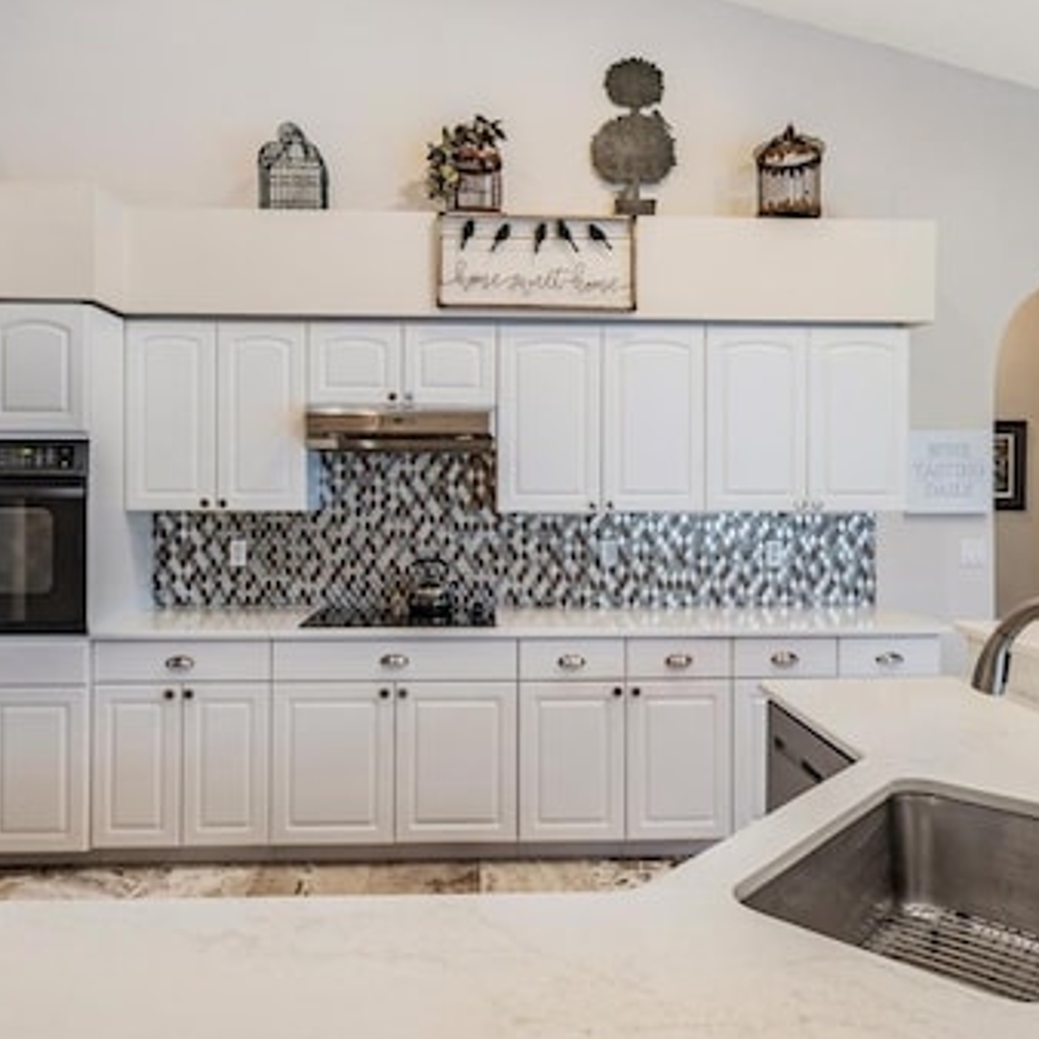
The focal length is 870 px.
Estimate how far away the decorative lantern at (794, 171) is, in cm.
348.0
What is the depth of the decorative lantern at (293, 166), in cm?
344.9
